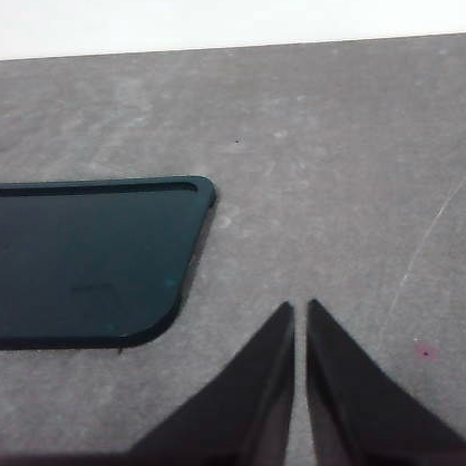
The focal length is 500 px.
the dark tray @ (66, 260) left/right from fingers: 5.9 in to the left
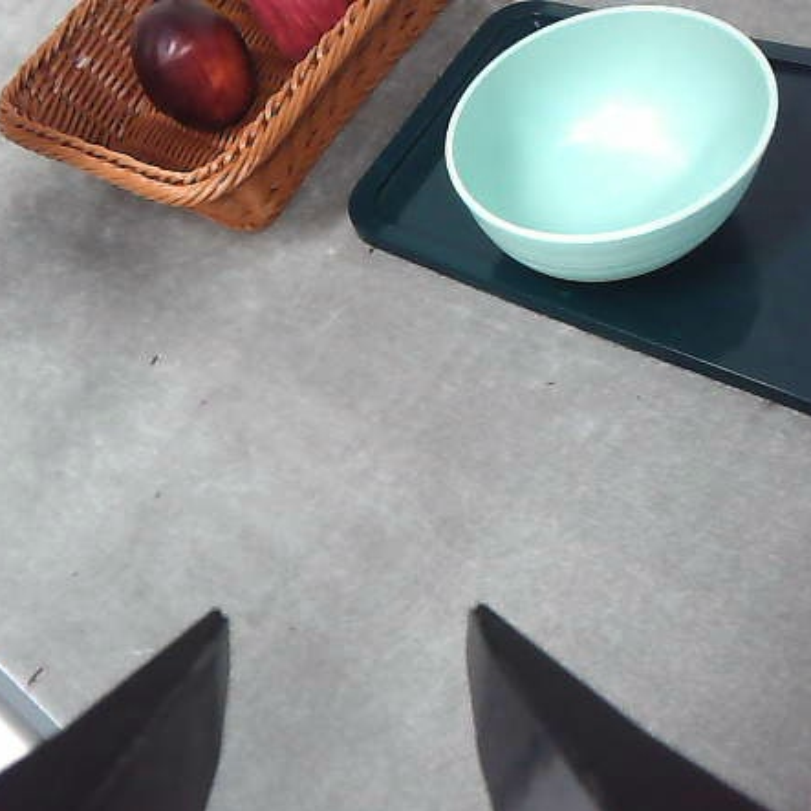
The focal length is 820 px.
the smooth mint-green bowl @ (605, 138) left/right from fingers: 4.6 in to the right
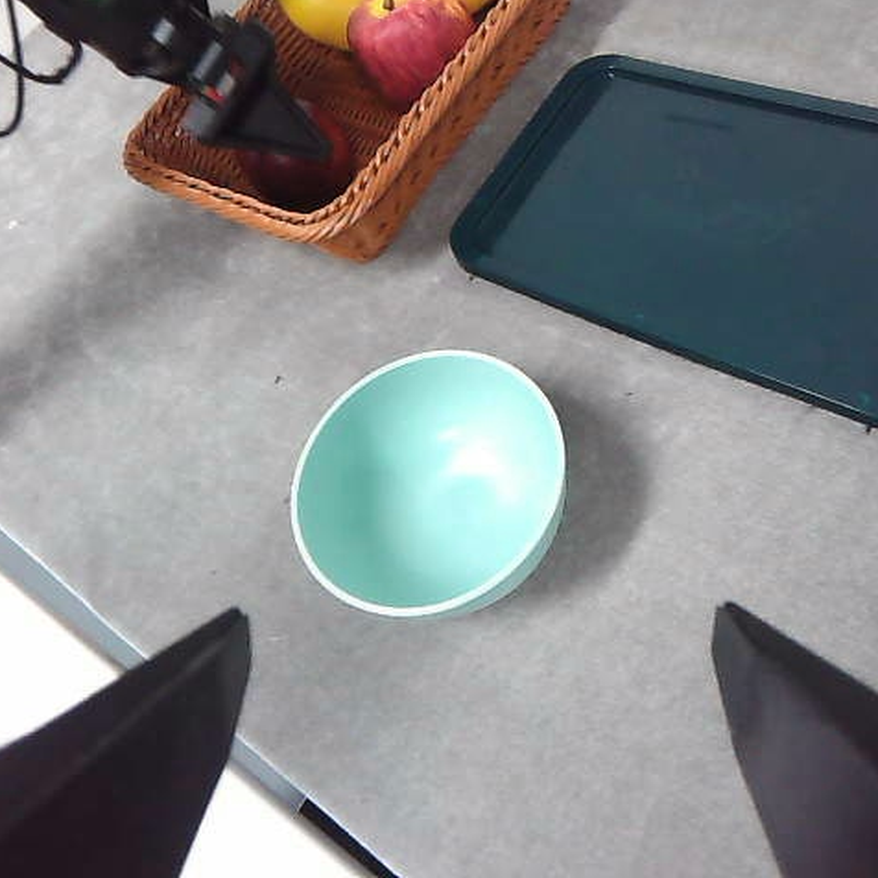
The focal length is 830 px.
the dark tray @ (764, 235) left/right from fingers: 5.4 in to the right
